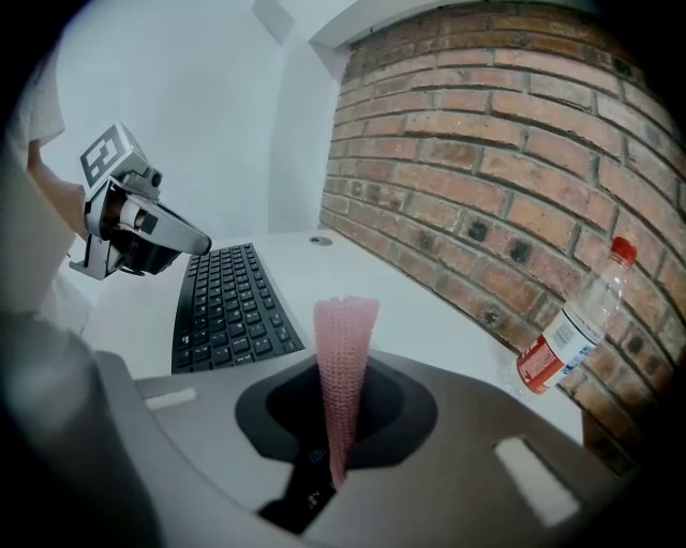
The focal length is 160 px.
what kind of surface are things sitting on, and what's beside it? they're on a plain white tabletop next to a brick wall.
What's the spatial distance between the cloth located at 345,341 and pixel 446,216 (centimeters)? Roughly 30.3 cm.
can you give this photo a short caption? gripper view of a pink mesh item, keyboard and bottle
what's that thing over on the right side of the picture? it's a clear plastic bottle with a red cap and a red and white label.
